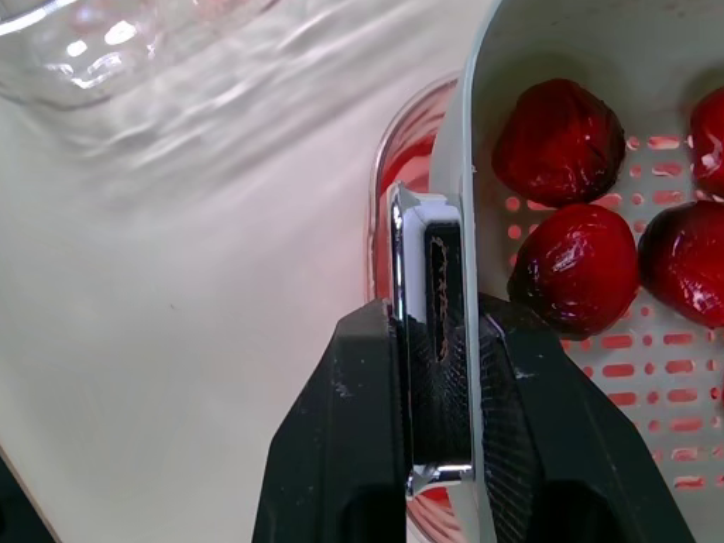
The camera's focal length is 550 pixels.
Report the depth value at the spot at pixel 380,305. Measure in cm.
Somewhere near 9 cm.
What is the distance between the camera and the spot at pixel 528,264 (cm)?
About 12 cm from the camera.
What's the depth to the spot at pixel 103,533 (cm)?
I'd say 21 cm.
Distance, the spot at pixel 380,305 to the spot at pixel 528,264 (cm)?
About 5 cm apart.
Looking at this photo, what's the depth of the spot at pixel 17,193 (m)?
The spot at pixel 17,193 sits about 0.21 m away.
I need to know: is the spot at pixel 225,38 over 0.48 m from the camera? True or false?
False.
